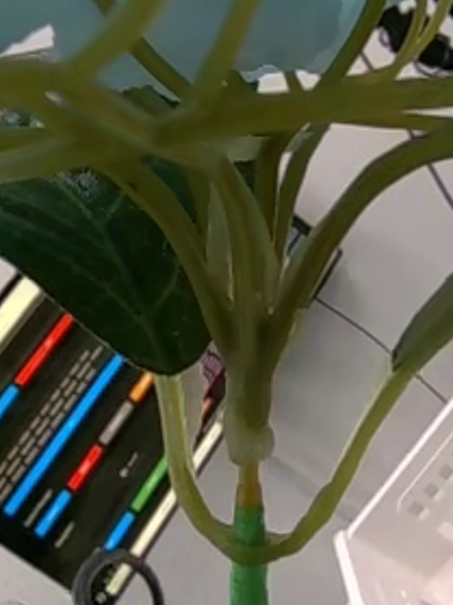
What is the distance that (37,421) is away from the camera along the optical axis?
2074mm

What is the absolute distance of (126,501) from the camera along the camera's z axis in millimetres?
2095

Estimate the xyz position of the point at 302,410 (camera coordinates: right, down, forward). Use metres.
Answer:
(0.221, 0.318, 2.470)

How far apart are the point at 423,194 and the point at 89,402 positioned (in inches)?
42.89

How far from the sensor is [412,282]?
243.5 centimetres

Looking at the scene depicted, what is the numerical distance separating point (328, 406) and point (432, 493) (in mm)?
1587

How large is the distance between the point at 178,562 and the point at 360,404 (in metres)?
0.71

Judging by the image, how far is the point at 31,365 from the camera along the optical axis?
2074 mm

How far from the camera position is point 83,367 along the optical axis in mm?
2073

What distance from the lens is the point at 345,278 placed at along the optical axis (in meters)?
2.43

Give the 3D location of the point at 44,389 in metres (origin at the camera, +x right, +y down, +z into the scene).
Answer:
(-0.444, 0.213, 2.076)

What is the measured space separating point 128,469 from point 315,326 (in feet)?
2.27

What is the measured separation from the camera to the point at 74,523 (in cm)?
209.8

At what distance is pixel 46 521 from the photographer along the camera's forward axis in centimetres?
209.2

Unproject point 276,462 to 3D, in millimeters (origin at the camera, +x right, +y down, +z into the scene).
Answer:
(147, 475, 2495)

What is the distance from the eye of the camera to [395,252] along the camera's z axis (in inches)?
95.34
